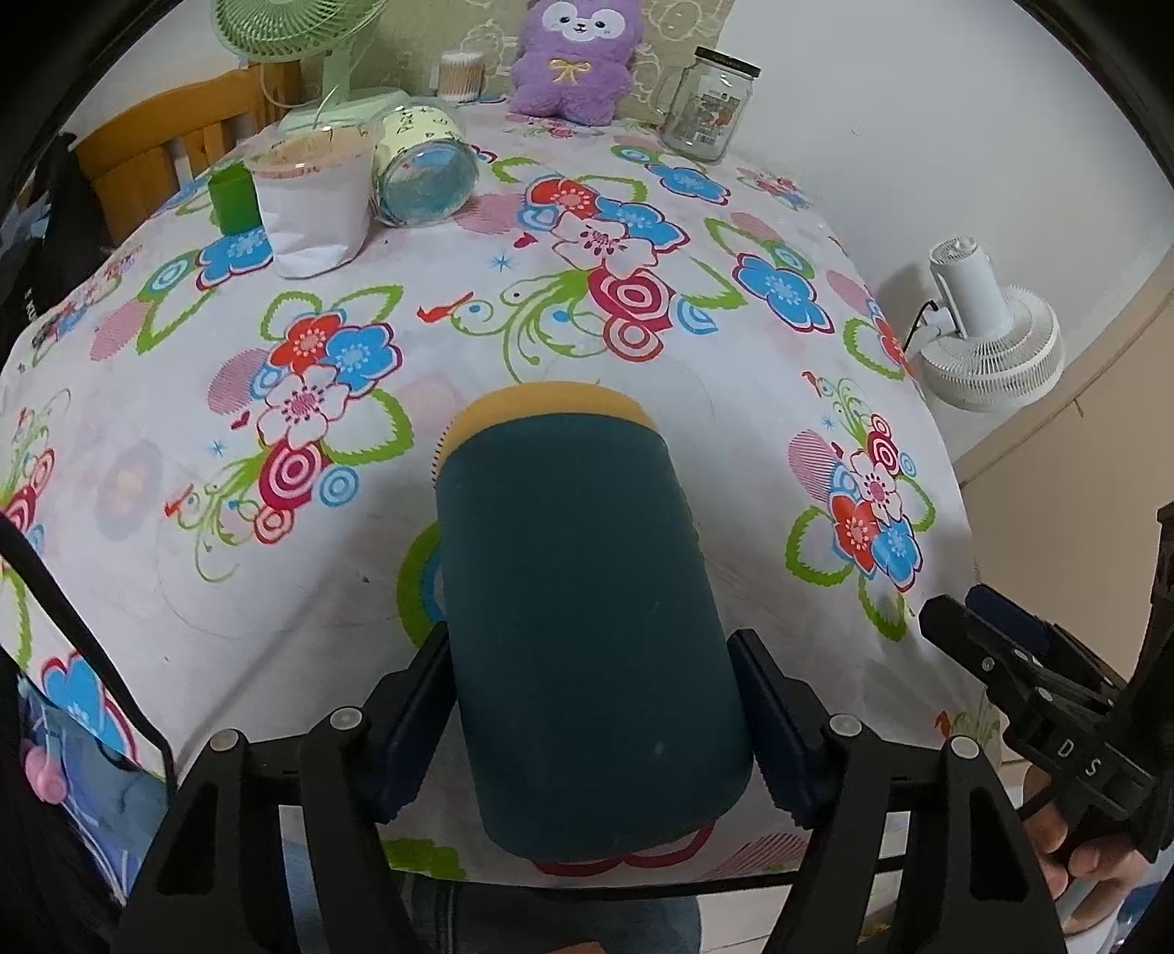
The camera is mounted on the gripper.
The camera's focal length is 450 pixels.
<question>Is the white paper cup at (312, 213) neither right of the centre nor in the exact middle of the photo?</question>
<answer>yes</answer>
<question>If both were identical tools, which would look smaller to this wrist camera, the dark teal cup at (587, 630) or the white paper cup at (312, 213)?</question>
<answer>the white paper cup</answer>
<question>Suppose the dark teal cup at (587, 630) and the white paper cup at (312, 213) swapped spots. In the image, which side of the dark teal cup at (587, 630) would the white paper cup at (312, 213) then be on: left or right?</question>
<answer>right</answer>
<question>By the rule that equal-sized things look smaller with distance, which of two equal-sized objects at these positions would seem smallest, the dark teal cup at (587, 630) or the white paper cup at (312, 213)?</question>
<answer>the white paper cup</answer>
